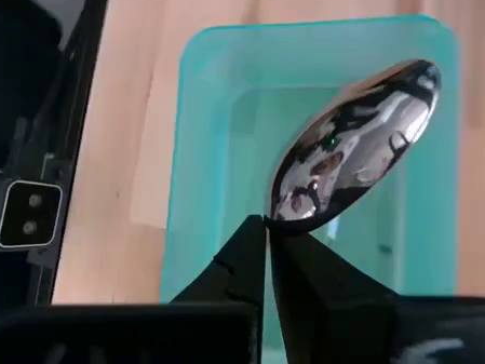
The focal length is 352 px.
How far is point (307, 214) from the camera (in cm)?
9.0
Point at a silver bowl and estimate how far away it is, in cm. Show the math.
Position in the image: (358, 170)
Endpoints: (270, 217), (437, 68)
Span in pixels = sqrt((437 - 270)**2 + (217 - 68)**2) = 224 px
Physical span ~ 5.8 cm
Depth = focal length * physical span / span in pixels = 352 * 5.8 / 224 = 9.1 cm
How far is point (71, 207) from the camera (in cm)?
26.5
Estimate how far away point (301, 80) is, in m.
0.231
